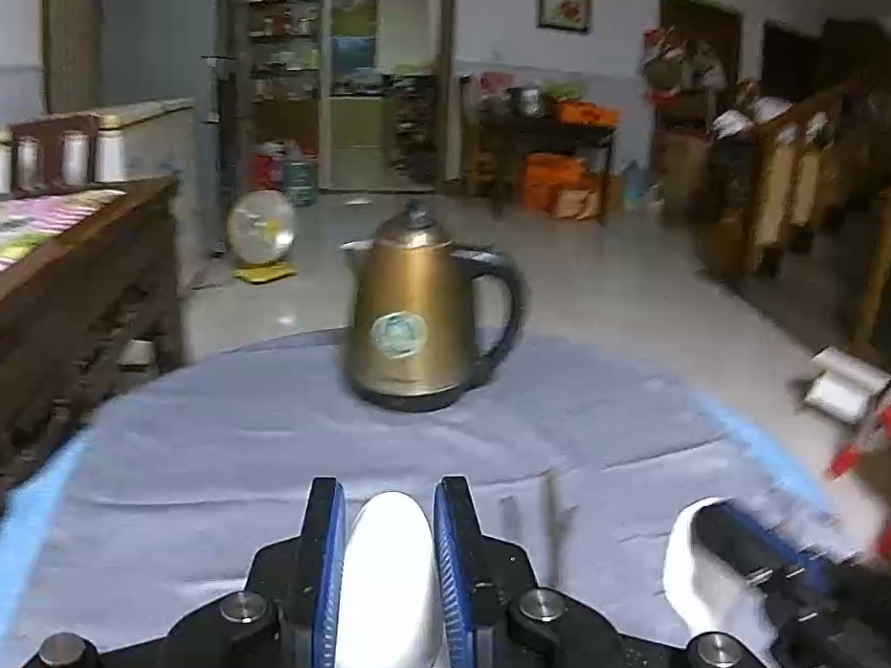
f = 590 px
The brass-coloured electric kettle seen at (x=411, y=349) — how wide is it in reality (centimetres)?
Approximately 20.8 cm.
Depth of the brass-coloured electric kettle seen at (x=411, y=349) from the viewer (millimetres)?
The depth is 676 mm.
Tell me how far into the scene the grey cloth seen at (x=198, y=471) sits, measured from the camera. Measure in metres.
0.588 m.
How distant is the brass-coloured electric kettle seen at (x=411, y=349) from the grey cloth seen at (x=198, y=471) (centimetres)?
Straight line: 27.4 cm.
